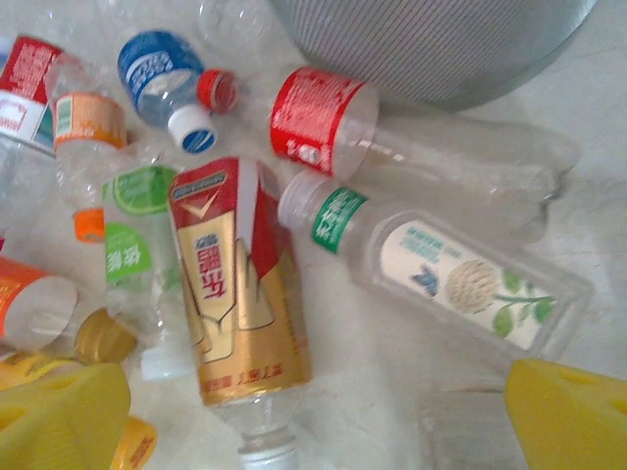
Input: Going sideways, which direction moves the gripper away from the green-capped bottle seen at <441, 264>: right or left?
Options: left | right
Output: left
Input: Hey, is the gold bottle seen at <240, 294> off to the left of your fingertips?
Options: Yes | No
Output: Yes
